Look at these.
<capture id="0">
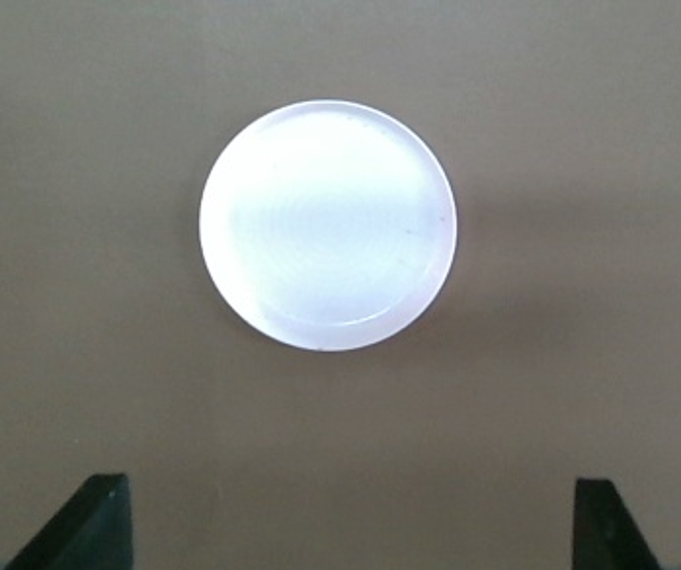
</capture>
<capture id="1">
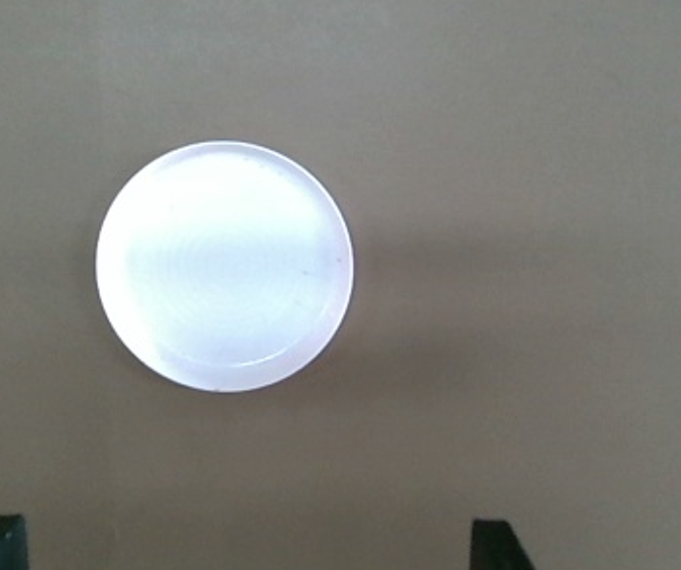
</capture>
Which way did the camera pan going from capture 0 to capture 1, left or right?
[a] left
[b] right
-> b
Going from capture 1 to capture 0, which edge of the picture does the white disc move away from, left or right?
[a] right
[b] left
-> b
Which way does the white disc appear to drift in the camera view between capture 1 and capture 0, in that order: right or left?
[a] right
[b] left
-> a
